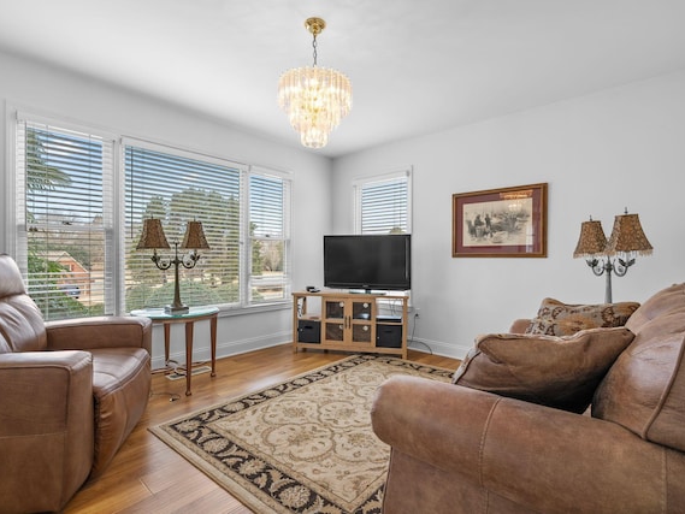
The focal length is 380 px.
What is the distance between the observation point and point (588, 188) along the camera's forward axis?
331cm

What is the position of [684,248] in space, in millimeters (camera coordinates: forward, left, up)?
(2895, -2570, 63)

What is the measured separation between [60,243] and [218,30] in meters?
2.00

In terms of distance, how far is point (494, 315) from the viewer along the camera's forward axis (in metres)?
3.84

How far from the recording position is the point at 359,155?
494 centimetres

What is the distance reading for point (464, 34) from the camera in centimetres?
240

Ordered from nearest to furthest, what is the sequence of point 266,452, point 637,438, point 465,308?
point 637,438 → point 266,452 → point 465,308

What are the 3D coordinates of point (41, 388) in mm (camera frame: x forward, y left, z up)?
(1456, 1190, -518)

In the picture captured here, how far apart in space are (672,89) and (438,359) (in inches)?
118

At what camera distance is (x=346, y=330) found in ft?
13.6

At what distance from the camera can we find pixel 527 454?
35.2 inches

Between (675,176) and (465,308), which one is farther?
(465,308)

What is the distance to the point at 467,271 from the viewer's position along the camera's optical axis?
4.03 metres

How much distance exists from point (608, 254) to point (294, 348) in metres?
3.04

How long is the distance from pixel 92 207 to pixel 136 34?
1415mm

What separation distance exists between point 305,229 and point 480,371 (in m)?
3.94

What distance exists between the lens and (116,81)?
3.02m

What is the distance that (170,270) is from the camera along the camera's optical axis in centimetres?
354

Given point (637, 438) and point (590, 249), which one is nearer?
point (637, 438)

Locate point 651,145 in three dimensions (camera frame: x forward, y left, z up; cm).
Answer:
(303, -244, 88)

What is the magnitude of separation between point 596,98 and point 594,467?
343 centimetres

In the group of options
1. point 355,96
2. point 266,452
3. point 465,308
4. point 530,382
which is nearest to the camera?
point 530,382
